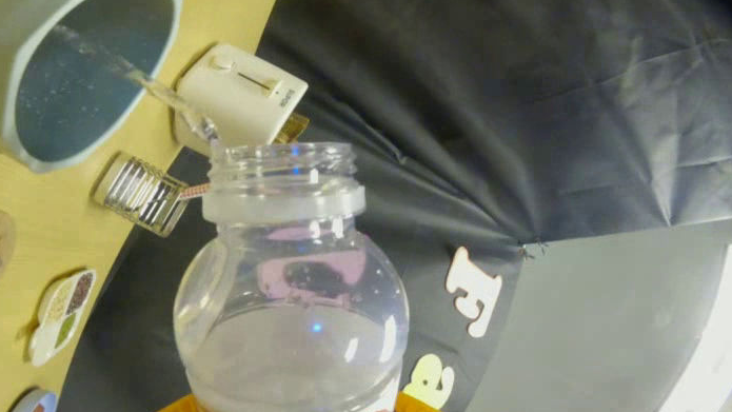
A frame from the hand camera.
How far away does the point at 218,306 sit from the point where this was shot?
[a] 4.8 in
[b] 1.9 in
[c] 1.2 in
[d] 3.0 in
d
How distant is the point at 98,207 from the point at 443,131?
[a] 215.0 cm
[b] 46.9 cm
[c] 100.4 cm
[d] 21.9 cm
c
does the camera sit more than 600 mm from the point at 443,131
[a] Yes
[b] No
a
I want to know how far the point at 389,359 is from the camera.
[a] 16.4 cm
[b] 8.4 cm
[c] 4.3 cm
b
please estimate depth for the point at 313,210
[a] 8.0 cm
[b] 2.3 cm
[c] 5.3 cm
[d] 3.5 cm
a
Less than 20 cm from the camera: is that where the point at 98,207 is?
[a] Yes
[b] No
b
